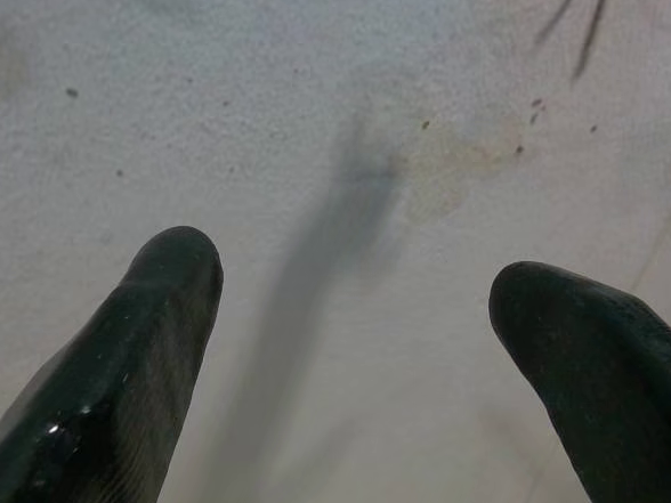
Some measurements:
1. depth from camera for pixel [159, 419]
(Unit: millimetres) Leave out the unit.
70
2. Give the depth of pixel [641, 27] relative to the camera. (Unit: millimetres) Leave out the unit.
245
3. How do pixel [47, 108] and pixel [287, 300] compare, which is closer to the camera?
pixel [47, 108]
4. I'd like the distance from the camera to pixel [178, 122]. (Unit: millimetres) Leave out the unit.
182
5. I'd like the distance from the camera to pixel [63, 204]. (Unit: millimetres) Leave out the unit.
181
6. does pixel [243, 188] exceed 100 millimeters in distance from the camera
Yes.
